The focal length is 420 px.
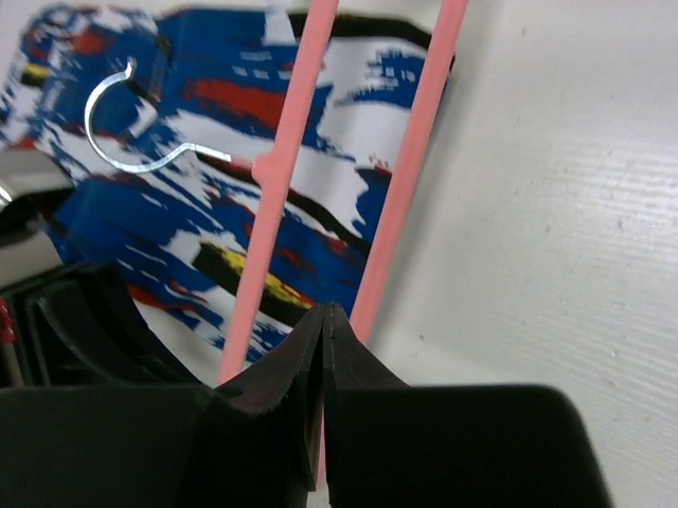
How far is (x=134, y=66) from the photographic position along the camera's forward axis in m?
0.35

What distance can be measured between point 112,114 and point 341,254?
0.26m

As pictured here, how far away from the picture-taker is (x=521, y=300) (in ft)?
0.71

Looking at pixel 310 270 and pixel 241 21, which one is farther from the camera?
pixel 241 21

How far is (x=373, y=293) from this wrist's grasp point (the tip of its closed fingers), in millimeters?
64

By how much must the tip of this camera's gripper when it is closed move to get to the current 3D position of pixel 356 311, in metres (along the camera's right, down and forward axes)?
(0.013, 0.009, 0.065)

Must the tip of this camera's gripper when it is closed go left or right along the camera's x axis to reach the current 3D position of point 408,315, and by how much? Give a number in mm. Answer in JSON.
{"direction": "right", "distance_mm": 45}

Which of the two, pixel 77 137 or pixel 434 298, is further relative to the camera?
pixel 77 137

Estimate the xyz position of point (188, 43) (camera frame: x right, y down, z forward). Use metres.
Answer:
(-0.122, -0.170, 0.332)

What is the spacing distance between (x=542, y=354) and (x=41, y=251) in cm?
26.1

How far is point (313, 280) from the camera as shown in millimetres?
238

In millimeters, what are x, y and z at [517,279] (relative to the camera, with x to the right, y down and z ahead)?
(93, 12, 220)

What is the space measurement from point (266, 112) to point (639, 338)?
252 mm

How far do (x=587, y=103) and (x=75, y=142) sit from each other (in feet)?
1.33

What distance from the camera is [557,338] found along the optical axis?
20.7cm

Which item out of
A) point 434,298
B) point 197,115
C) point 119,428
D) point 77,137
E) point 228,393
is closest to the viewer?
point 119,428

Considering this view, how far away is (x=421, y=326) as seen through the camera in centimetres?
24.1

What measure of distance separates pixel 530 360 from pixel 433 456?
0.21 metres

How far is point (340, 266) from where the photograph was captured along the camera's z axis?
0.767 ft

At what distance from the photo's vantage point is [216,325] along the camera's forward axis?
0.931 feet

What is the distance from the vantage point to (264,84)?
0.29m

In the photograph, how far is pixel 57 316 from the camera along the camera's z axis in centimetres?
18.5

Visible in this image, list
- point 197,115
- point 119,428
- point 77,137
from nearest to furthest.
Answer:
point 119,428 < point 197,115 < point 77,137

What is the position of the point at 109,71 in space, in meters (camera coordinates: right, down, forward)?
(-0.205, -0.165, 0.368)

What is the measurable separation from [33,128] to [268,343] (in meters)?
0.37

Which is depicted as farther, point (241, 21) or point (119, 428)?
point (241, 21)

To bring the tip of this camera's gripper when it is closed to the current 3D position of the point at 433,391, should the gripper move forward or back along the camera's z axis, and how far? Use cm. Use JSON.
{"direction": "back", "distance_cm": 11.6}
